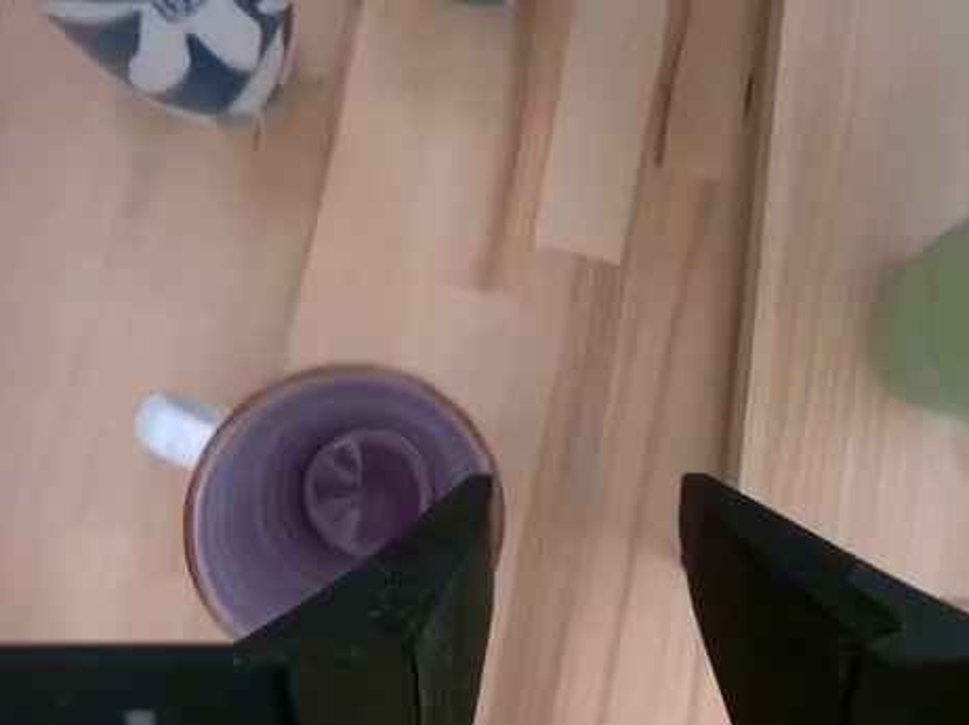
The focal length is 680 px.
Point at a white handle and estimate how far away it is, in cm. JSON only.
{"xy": [179, 421], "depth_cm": 19.6}
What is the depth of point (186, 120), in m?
0.283
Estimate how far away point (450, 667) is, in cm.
7.1
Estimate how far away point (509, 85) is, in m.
0.308
